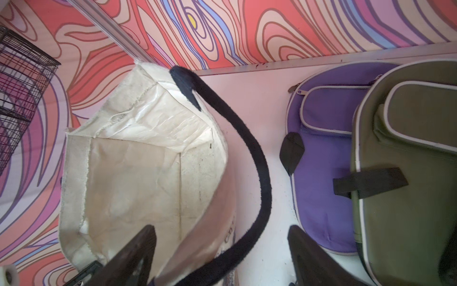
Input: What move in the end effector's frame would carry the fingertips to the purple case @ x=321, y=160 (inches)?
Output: 6.3 in right, then 2.0 in down, then 6.1 in forward
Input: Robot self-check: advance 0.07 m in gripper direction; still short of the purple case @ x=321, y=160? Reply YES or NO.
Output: YES
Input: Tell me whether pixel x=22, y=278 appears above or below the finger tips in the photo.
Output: below
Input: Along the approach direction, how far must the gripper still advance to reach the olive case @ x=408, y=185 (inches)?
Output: ~3.5 in
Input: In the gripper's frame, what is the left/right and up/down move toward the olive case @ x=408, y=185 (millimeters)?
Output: 224 mm right, then 40 mm down
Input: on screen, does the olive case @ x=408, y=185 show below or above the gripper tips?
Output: above
